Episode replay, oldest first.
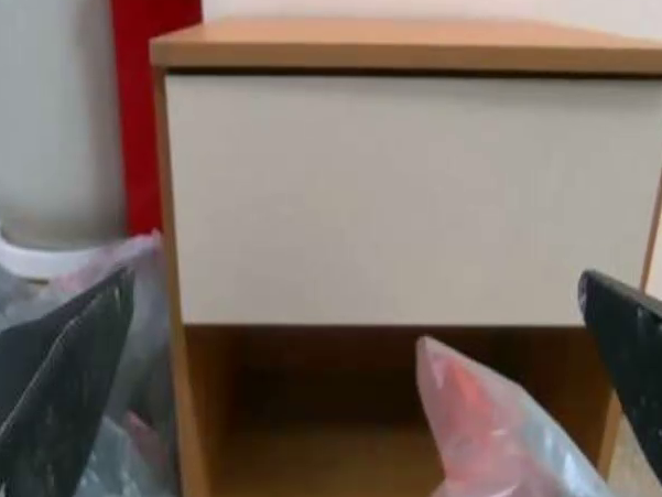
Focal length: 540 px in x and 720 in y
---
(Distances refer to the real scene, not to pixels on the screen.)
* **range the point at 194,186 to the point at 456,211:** 0.198m
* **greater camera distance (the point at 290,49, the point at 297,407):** The point at 297,407
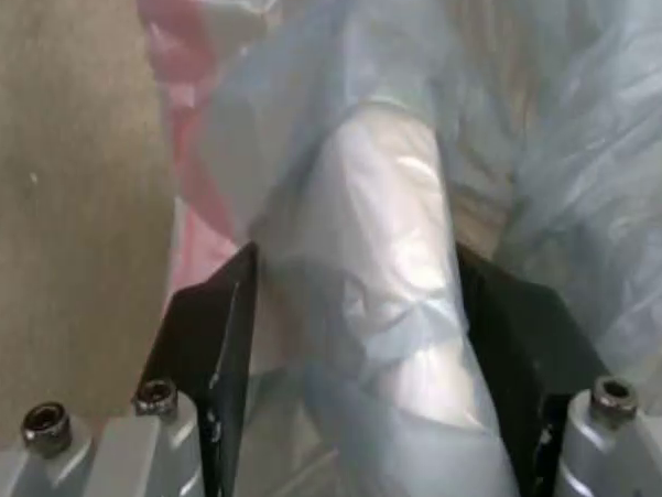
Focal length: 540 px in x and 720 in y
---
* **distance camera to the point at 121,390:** 0.309m
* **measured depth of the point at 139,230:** 0.336m
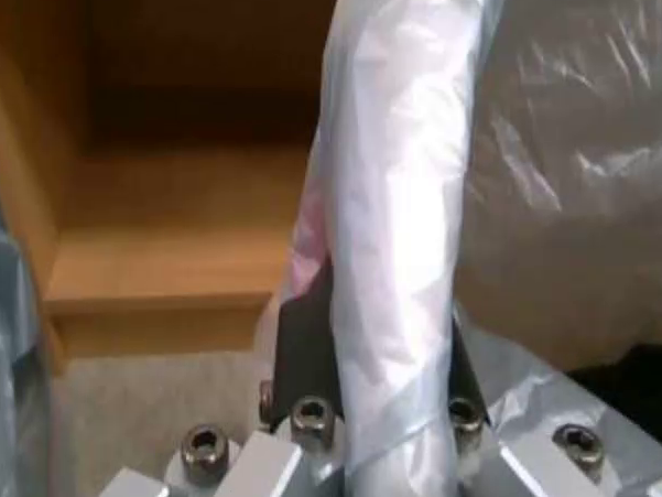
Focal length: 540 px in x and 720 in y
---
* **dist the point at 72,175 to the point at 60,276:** 0.099m
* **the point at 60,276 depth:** 0.457m
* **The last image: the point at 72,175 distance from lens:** 0.523m
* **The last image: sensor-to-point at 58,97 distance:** 0.491m
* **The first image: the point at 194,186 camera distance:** 0.401m
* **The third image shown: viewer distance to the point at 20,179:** 0.397m
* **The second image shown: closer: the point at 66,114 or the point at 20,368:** The point at 20,368
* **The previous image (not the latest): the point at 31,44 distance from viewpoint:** 0.345m
